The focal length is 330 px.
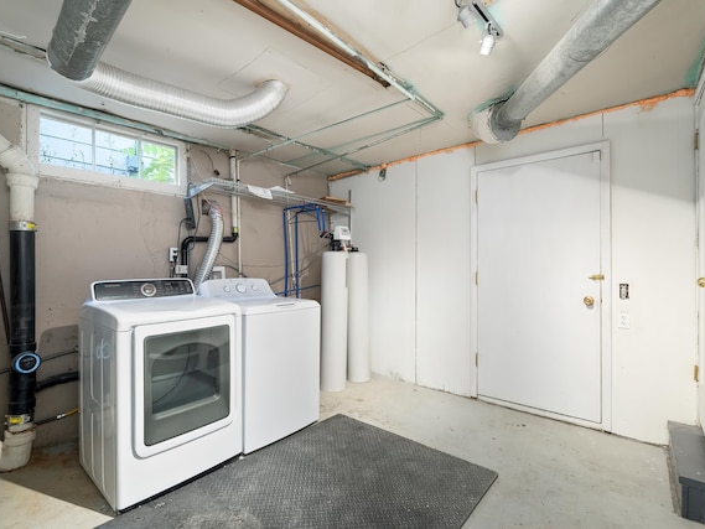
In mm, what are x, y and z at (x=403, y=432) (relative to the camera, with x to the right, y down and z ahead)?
(380, 1275, 2522)

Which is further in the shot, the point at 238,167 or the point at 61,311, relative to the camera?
the point at 238,167

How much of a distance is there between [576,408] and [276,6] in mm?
3257

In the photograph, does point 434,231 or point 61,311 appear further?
point 434,231

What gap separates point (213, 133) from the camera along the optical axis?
8.92 feet

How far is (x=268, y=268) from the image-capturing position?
3540mm

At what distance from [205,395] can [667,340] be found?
304 cm

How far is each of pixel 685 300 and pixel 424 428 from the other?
1.96 meters

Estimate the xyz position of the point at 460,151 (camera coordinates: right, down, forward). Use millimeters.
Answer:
(1029, -1081, 3216)

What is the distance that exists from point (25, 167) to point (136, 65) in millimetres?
945

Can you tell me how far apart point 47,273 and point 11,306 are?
0.29 meters

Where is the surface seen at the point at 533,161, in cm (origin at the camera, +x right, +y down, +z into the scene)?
(148, -85, 278)

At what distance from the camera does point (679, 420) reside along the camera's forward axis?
89.5 inches

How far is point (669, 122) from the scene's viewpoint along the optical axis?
2289 mm

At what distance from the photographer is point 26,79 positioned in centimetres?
194

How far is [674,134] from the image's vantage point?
2.28 meters

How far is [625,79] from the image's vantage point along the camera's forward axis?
211 centimetres

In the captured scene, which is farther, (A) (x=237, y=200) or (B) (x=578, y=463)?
(A) (x=237, y=200)

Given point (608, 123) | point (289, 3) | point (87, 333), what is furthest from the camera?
point (608, 123)

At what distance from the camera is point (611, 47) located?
5.94 ft

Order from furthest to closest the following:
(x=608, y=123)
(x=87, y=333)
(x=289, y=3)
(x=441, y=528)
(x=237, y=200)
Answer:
(x=237, y=200) > (x=608, y=123) > (x=87, y=333) > (x=441, y=528) > (x=289, y=3)

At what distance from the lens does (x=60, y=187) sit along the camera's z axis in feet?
7.29

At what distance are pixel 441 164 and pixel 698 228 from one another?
1.91m
